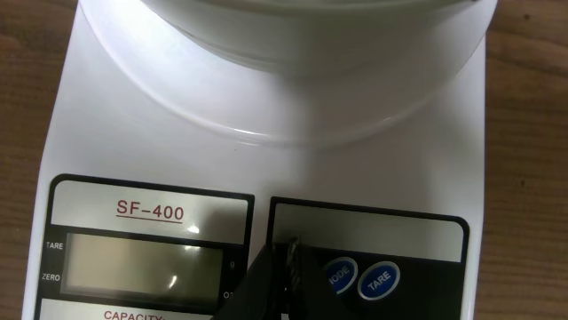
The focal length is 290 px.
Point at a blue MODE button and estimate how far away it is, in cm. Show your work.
Position in the image: (338, 275)
Edge pixels: (335, 258), (349, 286)
Size in the image = √((349 − 335)² + (286 − 258)²) = 31 px
True size ≈ 1.0 cm
Depth = focal length × true size / size in the image = 290 × 1.0 / 31 = 9.4 cm
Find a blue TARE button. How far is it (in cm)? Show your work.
Position in the image: (378, 281)
Edge pixels: (362, 298), (396, 264)
Size in the image = √((396 − 362)² + (298 − 264)²) = 48 px
True size ≈ 1.6 cm
Depth = focal length × true size / size in the image = 290 × 1.6 / 48 = 9.7 cm
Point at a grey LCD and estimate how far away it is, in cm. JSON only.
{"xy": [134, 262], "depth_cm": 9.5}
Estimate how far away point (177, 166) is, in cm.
9.6
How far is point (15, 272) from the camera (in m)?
0.110
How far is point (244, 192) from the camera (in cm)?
9.7
